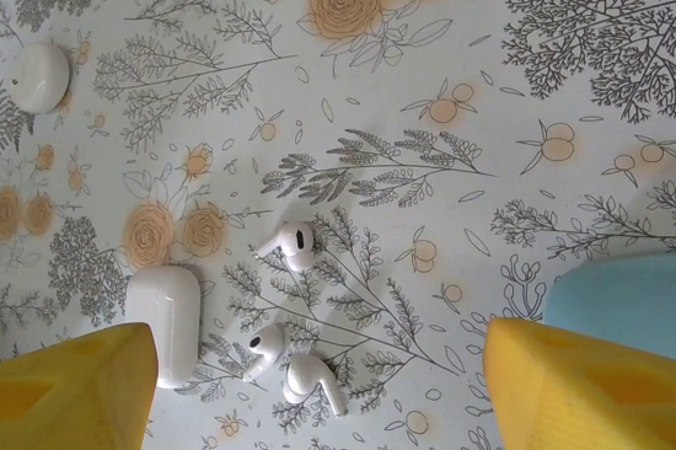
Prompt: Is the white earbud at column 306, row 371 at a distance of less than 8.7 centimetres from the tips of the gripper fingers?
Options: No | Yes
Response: No

